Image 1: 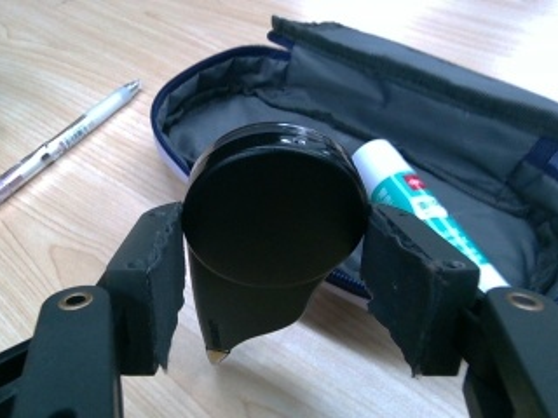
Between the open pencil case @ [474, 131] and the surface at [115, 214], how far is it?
approximately 199 mm

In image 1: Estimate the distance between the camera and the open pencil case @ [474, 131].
approximately 208 mm

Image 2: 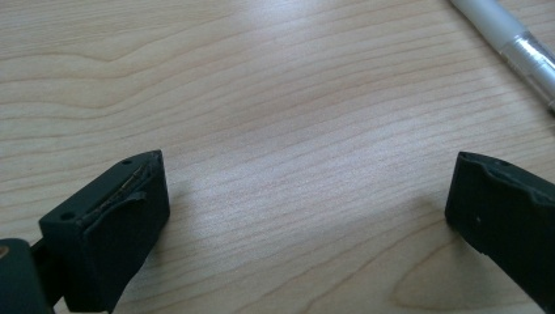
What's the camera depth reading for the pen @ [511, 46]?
approximately 117 mm

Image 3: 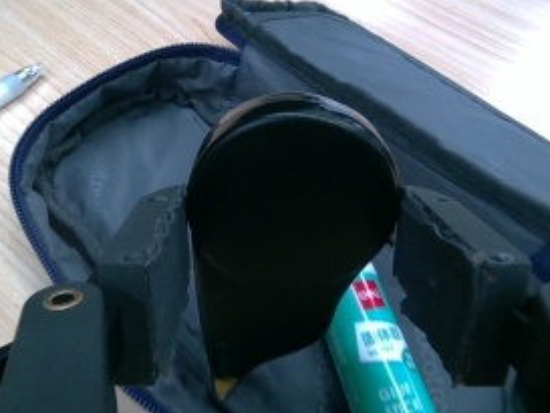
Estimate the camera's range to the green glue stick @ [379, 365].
approximately 139 mm

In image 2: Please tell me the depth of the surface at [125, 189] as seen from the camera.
approximately 67 mm

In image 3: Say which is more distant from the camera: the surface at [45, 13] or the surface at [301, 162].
the surface at [45, 13]

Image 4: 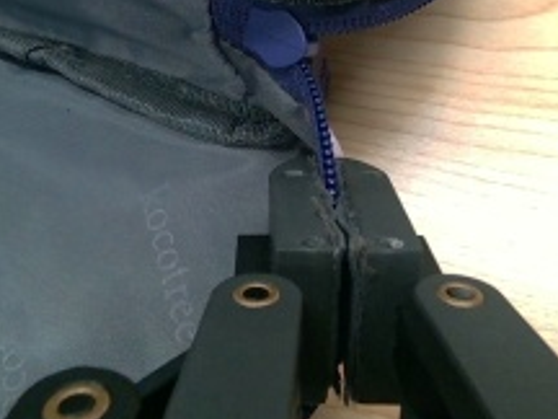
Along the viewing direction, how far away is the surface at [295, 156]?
approximately 124 mm

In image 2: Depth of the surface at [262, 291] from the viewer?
approximately 88 mm

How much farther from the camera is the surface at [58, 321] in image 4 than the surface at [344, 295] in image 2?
37 mm

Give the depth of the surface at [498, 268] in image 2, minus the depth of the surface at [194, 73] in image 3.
-123 mm

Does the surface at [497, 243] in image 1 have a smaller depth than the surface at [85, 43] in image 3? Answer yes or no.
yes

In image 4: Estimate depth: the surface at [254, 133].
approximately 129 mm

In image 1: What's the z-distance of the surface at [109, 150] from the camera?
approximately 238 mm

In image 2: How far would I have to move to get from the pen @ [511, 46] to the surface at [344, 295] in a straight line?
approximately 120 mm

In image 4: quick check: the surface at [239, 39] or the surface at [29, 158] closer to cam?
the surface at [239, 39]

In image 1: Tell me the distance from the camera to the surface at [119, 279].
approximately 65 mm

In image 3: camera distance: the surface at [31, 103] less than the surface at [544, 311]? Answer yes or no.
no

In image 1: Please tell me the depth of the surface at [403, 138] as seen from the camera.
approximately 232 mm

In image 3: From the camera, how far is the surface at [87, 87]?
approximately 176 mm

